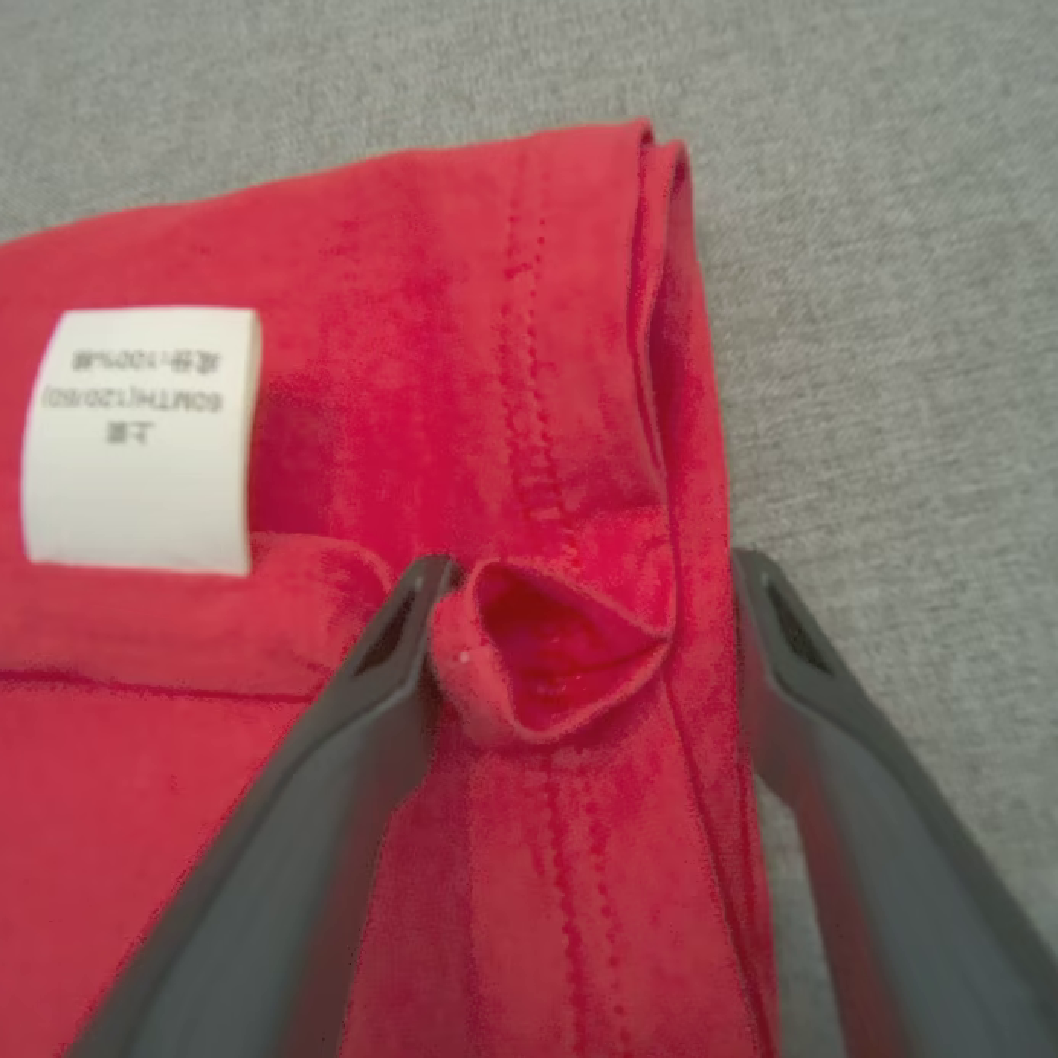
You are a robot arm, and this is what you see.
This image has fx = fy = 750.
Q: the label located at (144, 390) how wide
(Unit: meters)
A: 0.029
